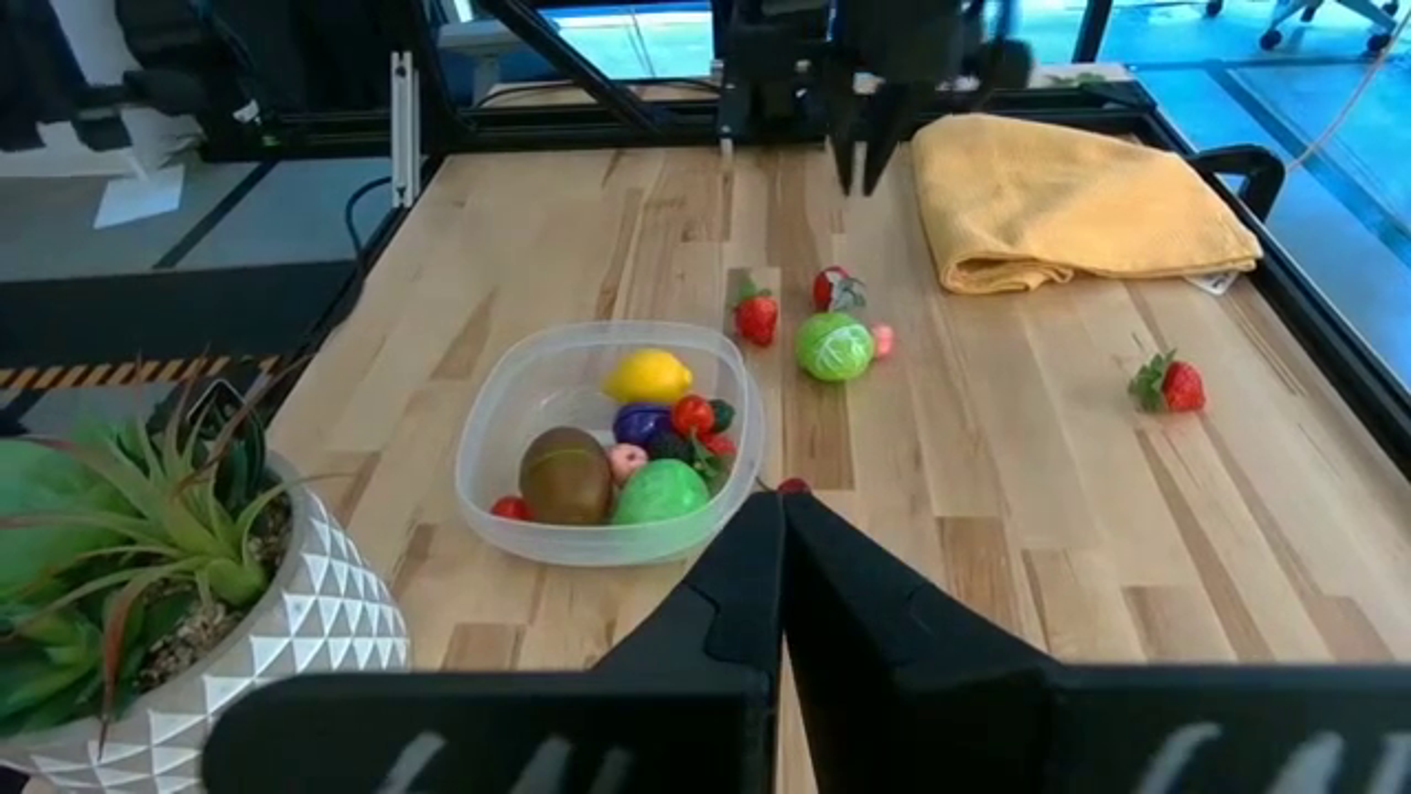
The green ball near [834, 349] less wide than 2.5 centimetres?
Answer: Nope
